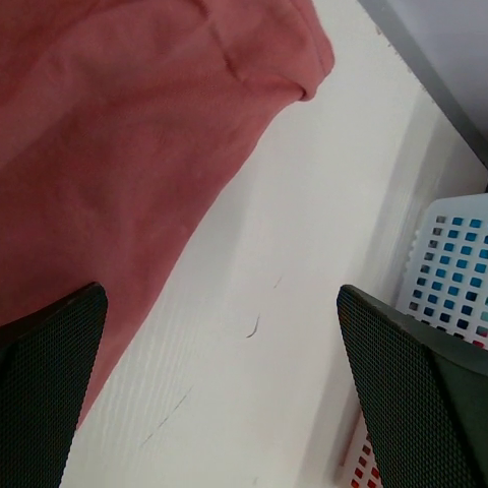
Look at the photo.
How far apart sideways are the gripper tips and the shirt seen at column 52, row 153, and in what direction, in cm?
5.6 cm left.
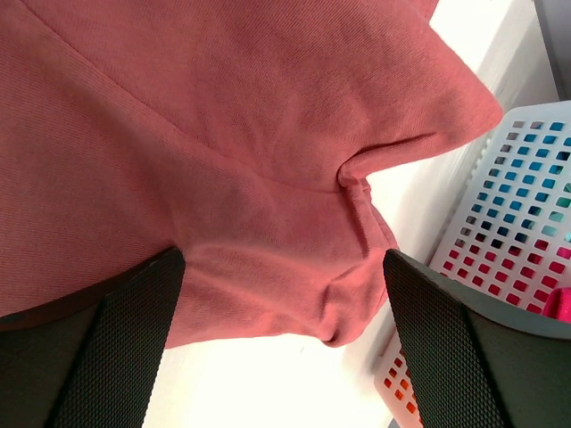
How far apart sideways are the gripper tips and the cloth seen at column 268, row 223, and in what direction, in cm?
0.5 cm left.
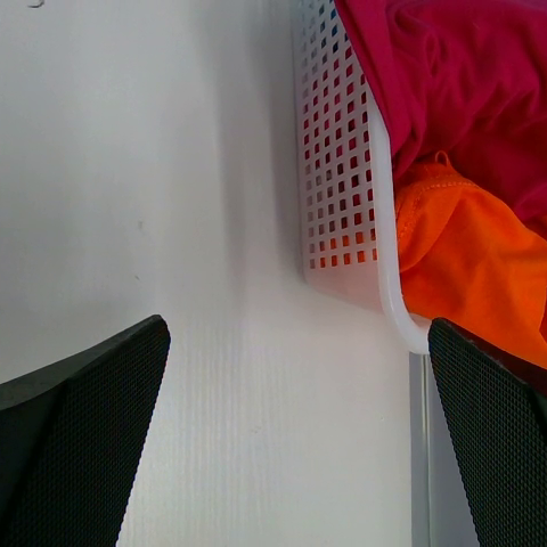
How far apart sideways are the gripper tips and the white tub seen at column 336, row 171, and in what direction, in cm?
2.1 cm right.
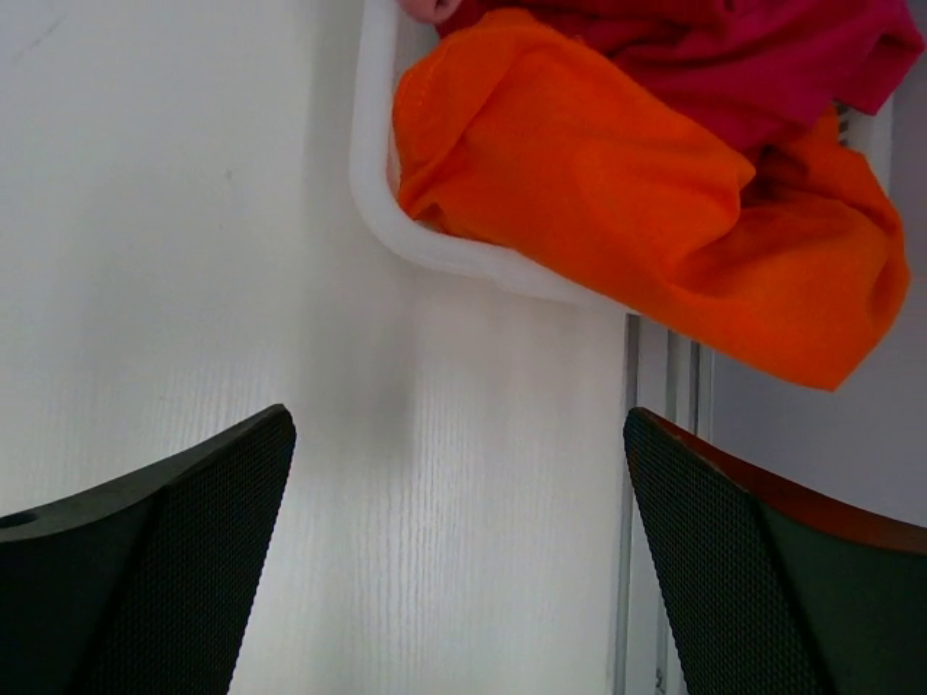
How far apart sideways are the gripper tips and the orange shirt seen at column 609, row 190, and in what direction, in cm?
5.3 cm right.
